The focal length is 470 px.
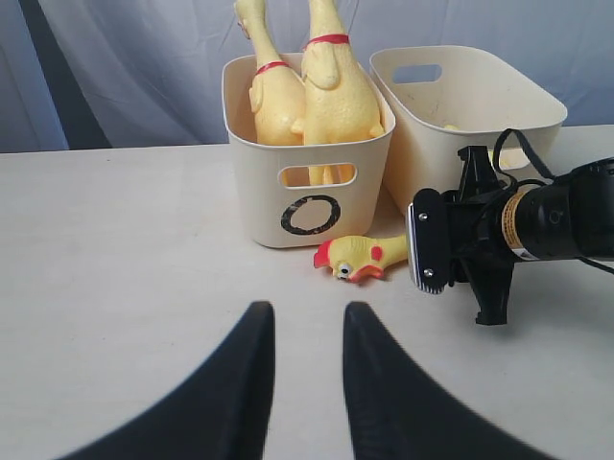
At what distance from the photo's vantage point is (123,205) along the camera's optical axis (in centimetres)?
60.4

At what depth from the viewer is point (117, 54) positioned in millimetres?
872

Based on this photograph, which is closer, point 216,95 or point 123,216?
point 123,216

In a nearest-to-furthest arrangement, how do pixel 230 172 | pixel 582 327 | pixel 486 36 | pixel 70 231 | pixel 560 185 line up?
pixel 560 185 < pixel 582 327 < pixel 70 231 < pixel 230 172 < pixel 486 36

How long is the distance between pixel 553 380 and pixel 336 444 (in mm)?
201

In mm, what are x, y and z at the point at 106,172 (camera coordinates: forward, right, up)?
(664, -278, 51)

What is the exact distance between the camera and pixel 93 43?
0.862 meters

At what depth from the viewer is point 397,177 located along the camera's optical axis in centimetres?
57.6

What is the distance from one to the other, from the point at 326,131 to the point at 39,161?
0.439 meters

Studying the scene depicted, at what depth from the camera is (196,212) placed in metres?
0.596

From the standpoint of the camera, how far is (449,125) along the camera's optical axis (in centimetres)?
73.7

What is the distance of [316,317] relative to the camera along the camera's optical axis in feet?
1.536

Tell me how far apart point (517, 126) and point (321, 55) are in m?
0.277

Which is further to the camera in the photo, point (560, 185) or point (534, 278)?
point (534, 278)

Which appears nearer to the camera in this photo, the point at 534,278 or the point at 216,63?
the point at 534,278

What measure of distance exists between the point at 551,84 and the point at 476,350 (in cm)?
64.6

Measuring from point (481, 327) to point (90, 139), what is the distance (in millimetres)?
906

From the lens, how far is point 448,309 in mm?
479

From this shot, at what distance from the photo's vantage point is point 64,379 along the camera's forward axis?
411 mm

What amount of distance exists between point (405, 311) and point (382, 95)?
23.7 centimetres

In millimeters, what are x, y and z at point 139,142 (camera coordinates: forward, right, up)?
(1032, -362, 144)

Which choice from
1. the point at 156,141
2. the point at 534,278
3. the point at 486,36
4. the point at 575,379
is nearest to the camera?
the point at 575,379

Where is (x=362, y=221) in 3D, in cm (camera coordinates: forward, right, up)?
(54.0, 6.4, -1.5)
